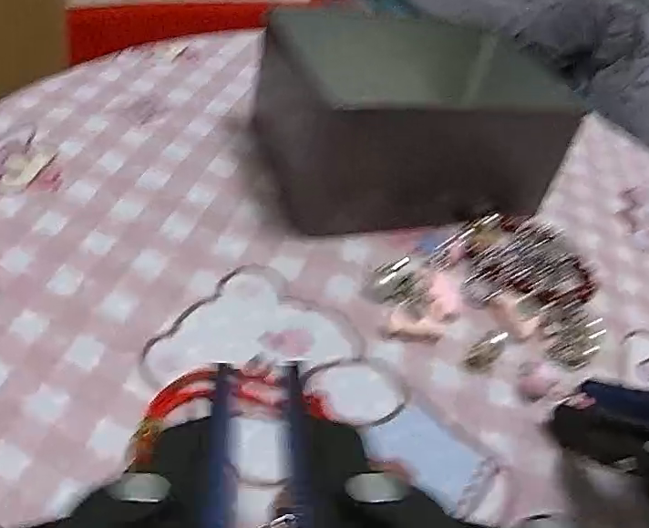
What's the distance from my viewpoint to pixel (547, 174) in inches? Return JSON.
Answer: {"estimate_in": 10.5}
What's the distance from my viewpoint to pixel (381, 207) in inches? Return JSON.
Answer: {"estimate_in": 9.5}
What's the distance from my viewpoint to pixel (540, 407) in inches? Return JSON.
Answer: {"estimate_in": 8.0}
